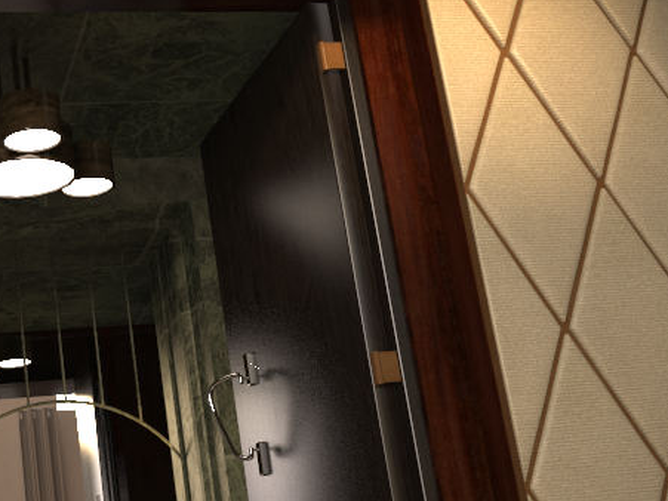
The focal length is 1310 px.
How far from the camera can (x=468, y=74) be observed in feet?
8.86

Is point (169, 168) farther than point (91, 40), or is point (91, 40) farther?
point (169, 168)

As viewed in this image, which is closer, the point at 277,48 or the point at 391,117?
the point at 391,117

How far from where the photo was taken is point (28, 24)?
320 centimetres

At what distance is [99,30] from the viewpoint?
3299mm

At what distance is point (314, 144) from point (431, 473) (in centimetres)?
74

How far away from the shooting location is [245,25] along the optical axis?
3.42 metres

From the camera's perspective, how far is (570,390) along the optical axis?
2.53 metres

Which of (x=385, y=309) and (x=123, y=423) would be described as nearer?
(x=385, y=309)

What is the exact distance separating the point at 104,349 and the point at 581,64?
6.69 feet

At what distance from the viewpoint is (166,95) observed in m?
3.74

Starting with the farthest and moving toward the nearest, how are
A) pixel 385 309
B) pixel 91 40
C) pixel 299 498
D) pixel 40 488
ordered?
pixel 40 488 → pixel 91 40 → pixel 299 498 → pixel 385 309

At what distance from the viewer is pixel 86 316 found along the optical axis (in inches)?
168

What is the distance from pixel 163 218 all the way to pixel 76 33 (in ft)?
3.44

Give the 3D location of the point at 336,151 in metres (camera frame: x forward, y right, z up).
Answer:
(2.75, 0.00, 0.20)

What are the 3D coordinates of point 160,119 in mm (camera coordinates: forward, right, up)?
(3891, -517, 392)

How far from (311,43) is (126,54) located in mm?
804

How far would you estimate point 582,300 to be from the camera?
2.61m

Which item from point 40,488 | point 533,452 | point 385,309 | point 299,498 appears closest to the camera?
point 533,452

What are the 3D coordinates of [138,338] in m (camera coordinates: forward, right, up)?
(4.29, -0.64, -0.29)

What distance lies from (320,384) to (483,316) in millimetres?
434

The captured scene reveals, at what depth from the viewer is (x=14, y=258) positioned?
13.9 ft

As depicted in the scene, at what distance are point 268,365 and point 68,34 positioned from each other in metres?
0.99
